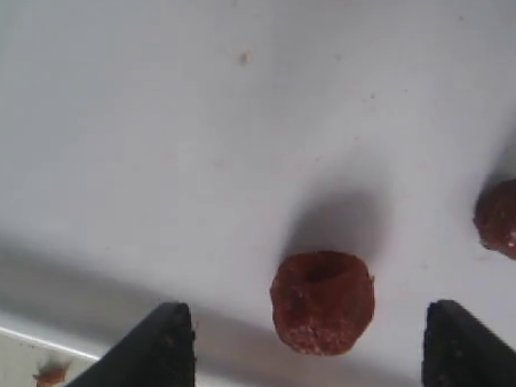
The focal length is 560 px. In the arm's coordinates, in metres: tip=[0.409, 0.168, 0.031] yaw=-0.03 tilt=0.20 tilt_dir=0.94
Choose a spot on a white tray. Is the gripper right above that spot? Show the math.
White tray: pixel (175, 110)
Spot straight below the gripper: (297, 297)
Offset right in the image ≈ -0.031 m
Offset up in the image ≈ 0.046 m
Image right, in the arm's axes = (cos(yaw), sin(yaw)) = (cos(-0.03), sin(-0.03)) = (1.000, -0.030)
Image up, in the arm's axes = (-sin(yaw), cos(yaw)) = (0.030, 1.000)
Move = offset right × image right + offset up × image up = -0.031 × (1.000, -0.030) + 0.046 × (0.030, 1.000) = (-0.030, 0.047) m
Target = tip + move = (0.409, 0.168) + (-0.030, 0.047) = (0.379, 0.215) m
Distance to move = √((-0.030)² + 0.047²) = 0.056 m
Lined up (within 0.02 m)? 0.056 ≥ 0.02, so no
